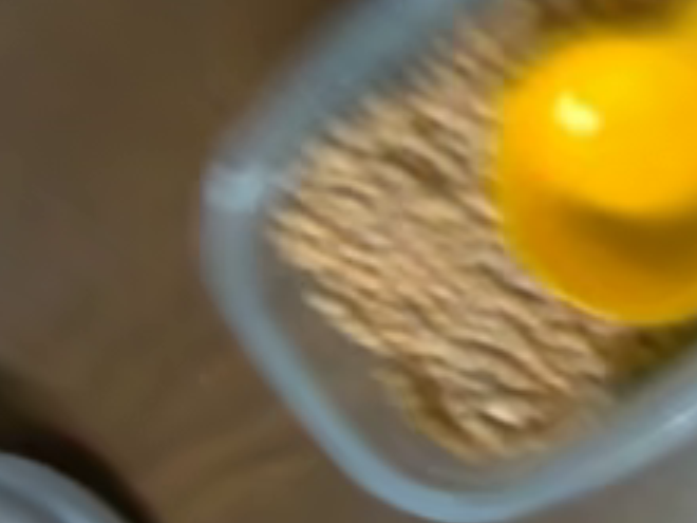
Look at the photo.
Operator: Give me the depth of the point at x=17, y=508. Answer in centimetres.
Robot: 39.6
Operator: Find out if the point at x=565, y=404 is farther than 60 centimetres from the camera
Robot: nope
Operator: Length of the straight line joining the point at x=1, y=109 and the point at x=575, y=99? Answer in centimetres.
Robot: 23.8
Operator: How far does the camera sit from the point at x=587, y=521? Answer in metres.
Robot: 0.321
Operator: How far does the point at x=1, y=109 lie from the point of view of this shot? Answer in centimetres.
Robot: 39.5
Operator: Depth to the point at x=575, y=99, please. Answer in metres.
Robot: 0.224
